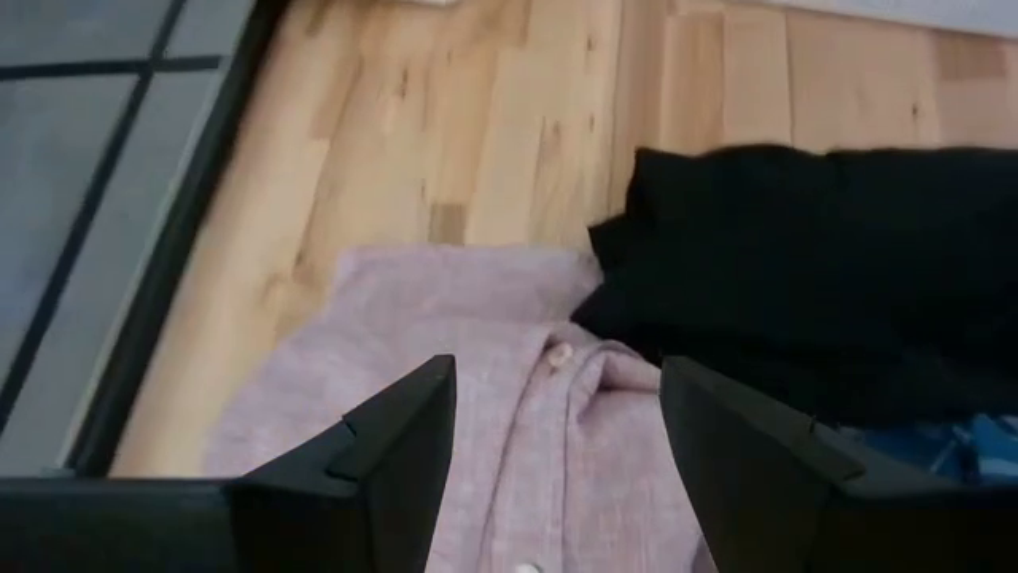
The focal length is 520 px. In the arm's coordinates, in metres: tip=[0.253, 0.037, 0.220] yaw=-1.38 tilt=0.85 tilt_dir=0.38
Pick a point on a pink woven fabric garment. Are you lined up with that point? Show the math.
Pink woven fabric garment: at (563, 502)
Where the gripper would land, going straight down: (603, 471)
Gap right in the image: about -0.019 m
Gap up in the image: about -0.012 m
Image right, in the arm's axes = (cos(yaw), sin(yaw)) = (cos(-1.38), sin(-1.38)) = (0.190, -0.982)
Image up, in the arm's axes = (-sin(yaw), cos(yaw)) = (0.982, 0.190)
Move = gap right * image right + gap up * image up = -0.019 * (0.190, -0.982) + (-0.012) * (0.982, 0.190) = (-0.015, 0.016) m
Target = tip + move = (0.253, 0.037) + (-0.015, 0.016) = (0.238, 0.053) m
Length of the move = sqrt((-0.015)^2 + 0.016^2) = 0.022 m
Lined up (within 0.02 m)? 0.022 >= 0.02, so no
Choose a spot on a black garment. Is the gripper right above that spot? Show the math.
Black garment: at (812, 269)
Where the gripper would land, going straight down: (603, 471)
Gap right in the image: about 0.106 m
Gap up in the image: about 0.088 m
Image right, in the arm's axes = (cos(yaw), sin(yaw)) = (cos(-1.38), sin(-1.38)) = (0.190, -0.982)
Image up, in the arm's axes = (-sin(yaw), cos(yaw)) = (0.982, 0.190)
Move = gap right * image right + gap up * image up = 0.106 * (0.190, -0.982) + 0.088 * (0.982, 0.190) = (0.107, -0.087) m
Target = tip + move = (0.253, 0.037) + (0.107, -0.087) = (0.360, -0.050) m
Length of the move = sqrt(0.107^2 + (-0.087)^2) = 0.138 m
Lined up (within 0.02 m)? 0.138 >= 0.02, so no
